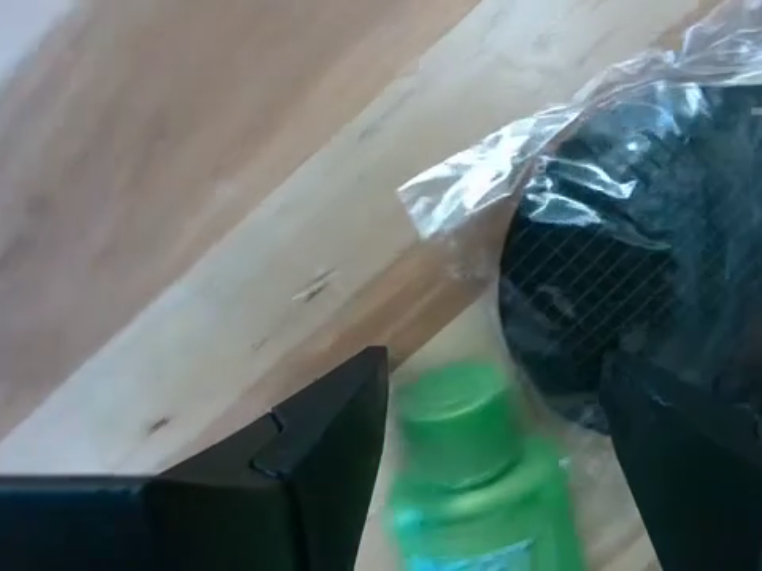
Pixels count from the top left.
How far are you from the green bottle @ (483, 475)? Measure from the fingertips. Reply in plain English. The gap is 2.0 cm.
